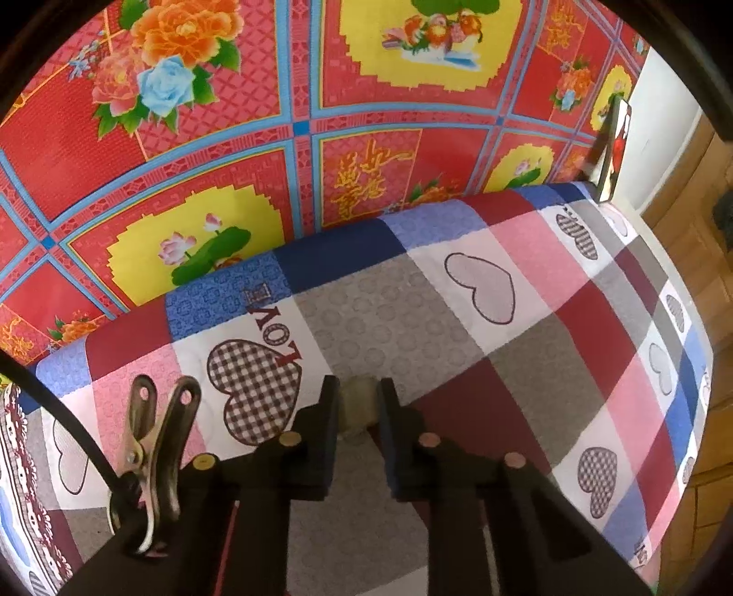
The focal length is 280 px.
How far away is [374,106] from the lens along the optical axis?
11.6cm

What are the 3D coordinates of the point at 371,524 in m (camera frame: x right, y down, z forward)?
(0.008, 0.095, 0.101)

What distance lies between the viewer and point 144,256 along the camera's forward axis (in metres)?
0.12

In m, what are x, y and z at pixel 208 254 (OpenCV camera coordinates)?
(-0.088, -0.036, 0.151)

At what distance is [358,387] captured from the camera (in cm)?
12.8

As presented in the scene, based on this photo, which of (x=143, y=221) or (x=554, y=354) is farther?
(x=554, y=354)

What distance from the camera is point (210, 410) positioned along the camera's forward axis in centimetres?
12.1

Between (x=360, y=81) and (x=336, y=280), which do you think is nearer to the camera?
(x=360, y=81)

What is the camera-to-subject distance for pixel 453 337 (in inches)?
5.76

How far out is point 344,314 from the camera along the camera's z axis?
14.9 centimetres

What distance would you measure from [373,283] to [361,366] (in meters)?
0.05

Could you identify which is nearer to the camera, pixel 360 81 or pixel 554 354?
pixel 360 81

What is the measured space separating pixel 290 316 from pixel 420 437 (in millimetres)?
95

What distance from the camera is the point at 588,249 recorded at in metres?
0.20

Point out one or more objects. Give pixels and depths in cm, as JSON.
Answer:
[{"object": "red floral cloth", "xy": [229, 137], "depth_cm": 10.0}, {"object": "patchwork tabletop", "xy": [503, 329], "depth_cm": 15.0}]

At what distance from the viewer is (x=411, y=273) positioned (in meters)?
0.16

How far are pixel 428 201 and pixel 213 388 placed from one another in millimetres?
198

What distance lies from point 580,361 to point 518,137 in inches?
7.17
